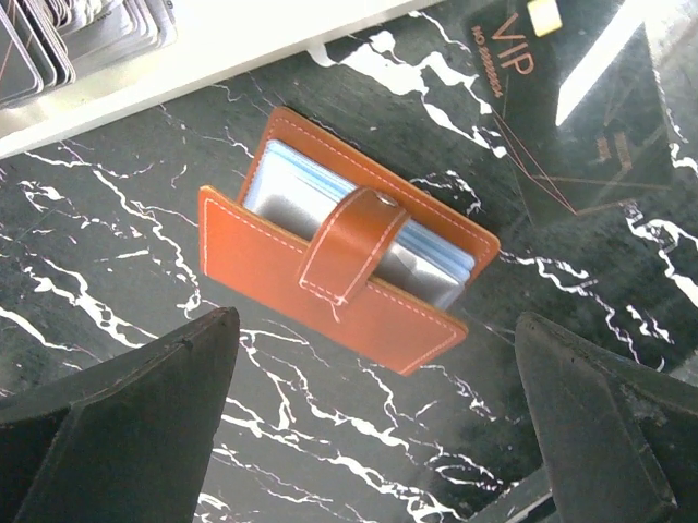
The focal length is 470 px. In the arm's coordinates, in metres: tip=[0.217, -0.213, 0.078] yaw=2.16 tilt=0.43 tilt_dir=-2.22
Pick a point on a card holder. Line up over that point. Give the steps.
Card holder: at (308, 278)
Spot straight below the gripper: (392, 259)
Error right in the picture ≈ -0.024 m
Error up in the picture ≈ 0.007 m (as if seen from straight overhead; perspective puts the point's pixel below the landing spot)
Picture right, in the arm's axes = (cos(yaw), sin(yaw)) = (cos(2.16), sin(2.16)) = (-0.556, 0.831)
Picture up, in the arm's axes = (-sin(yaw), cos(yaw)) = (-0.831, -0.556)
Move = error right × picture right + error up × picture up = -0.024 × (-0.556, 0.831) + 0.007 × (-0.831, -0.556) = (0.008, -0.024) m
Target = tip + move = (0.217, -0.213) + (0.008, -0.024) = (0.225, -0.237) m
Distance to move = √(0.008² + (-0.024)²) = 0.025 m
Lined up before the move (within 0.02 m)? 0.025 ≥ 0.02, so no
